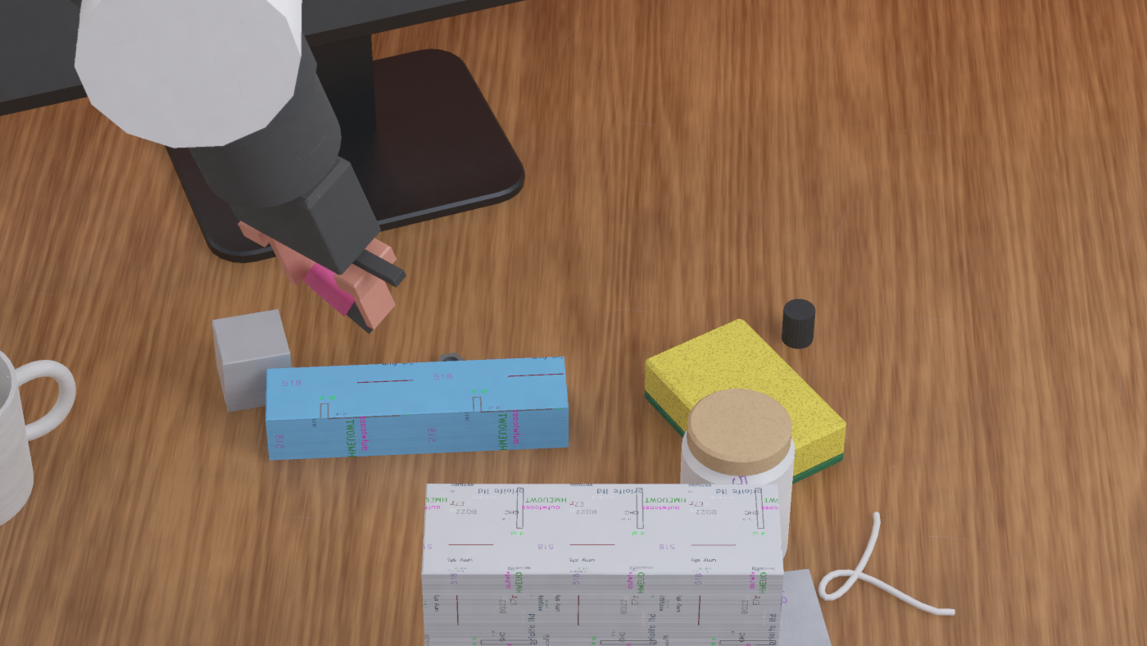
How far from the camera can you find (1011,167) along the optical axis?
1976mm

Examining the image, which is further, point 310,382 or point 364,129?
point 364,129

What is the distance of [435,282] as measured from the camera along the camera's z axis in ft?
6.195

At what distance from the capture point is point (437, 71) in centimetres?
203.6

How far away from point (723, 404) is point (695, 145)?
0.375 metres

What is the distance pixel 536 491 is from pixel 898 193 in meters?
0.578

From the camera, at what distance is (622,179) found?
1966 mm

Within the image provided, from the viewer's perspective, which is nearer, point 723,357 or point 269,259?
point 723,357

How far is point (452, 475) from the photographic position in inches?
69.29

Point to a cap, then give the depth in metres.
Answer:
(798,324), 1.828 metres

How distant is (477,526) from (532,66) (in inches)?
26.72

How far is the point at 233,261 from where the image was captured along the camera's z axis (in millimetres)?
1899

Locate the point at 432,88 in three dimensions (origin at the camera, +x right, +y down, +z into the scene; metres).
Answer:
(-0.098, -0.163, 2.022)

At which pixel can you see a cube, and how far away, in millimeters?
(248, 356), 1776 millimeters

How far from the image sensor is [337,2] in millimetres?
1890

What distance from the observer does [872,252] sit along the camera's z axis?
1911 millimetres

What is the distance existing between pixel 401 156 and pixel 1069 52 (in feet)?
1.599

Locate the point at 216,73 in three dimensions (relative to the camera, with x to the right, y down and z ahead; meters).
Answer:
(-0.158, -0.110, 1.286)
